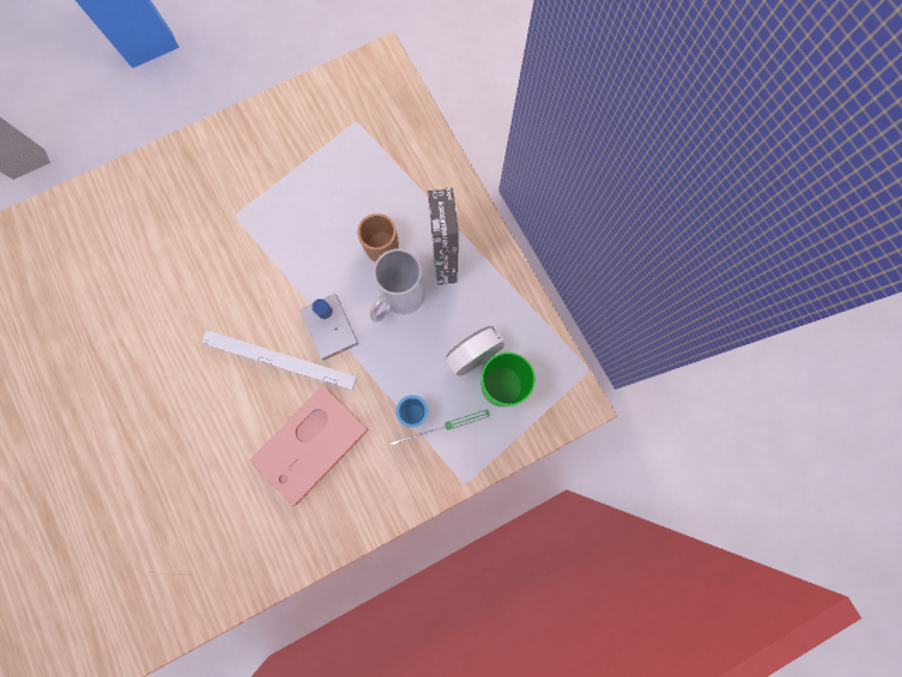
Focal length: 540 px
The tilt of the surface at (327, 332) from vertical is 89 deg.
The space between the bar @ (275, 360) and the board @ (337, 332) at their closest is 0.01 metres.
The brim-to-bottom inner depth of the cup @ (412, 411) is 0.05 metres.
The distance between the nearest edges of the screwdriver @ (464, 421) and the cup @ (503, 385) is 0.01 metres.
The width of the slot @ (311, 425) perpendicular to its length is 0.03 metres.
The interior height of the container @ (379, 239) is 0.06 metres.
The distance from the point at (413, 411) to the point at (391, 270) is 0.21 metres.
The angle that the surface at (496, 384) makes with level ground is 0 deg.
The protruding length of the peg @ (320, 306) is 0.03 metres.
